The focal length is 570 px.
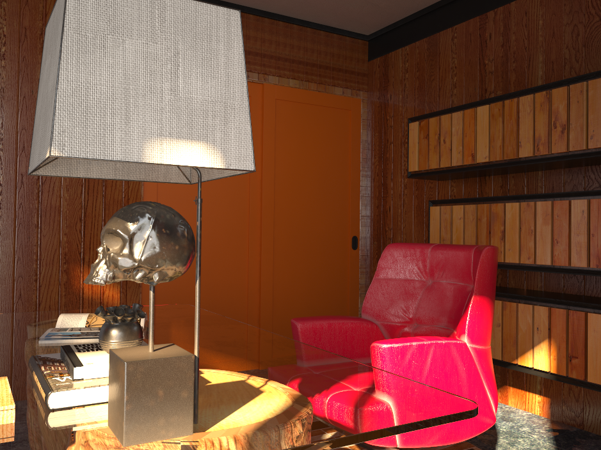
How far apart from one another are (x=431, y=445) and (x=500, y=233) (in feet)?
4.91

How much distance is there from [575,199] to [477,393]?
1.22m

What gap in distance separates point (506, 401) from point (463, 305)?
1.48 metres

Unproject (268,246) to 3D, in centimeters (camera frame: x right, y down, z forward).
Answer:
(-23, 15, 409)

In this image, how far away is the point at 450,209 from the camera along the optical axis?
10.8 ft

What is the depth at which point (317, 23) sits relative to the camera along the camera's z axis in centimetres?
427

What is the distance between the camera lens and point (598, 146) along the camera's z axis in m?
2.52

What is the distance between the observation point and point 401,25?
165 inches

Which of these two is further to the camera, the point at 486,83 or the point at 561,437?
the point at 486,83

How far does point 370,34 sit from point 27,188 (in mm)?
2767

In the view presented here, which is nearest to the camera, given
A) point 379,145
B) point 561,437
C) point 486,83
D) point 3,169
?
point 561,437

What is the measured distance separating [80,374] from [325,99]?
11.3ft

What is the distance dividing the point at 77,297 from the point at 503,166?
256 centimetres

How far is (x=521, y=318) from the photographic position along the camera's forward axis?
2858 mm

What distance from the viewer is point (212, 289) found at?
3917 mm

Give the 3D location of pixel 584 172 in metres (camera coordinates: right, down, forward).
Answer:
(1.47, -0.27, 2.92)

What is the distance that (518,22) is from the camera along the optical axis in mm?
3288

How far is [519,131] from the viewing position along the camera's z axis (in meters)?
2.89

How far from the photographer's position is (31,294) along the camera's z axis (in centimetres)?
330

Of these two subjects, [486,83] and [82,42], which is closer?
[82,42]

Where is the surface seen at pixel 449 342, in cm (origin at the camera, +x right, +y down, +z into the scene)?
(49, 38, 184)

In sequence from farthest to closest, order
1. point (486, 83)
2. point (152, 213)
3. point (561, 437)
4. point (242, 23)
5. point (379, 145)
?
point (379, 145) → point (242, 23) → point (486, 83) → point (561, 437) → point (152, 213)

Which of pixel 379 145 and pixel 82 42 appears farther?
pixel 379 145
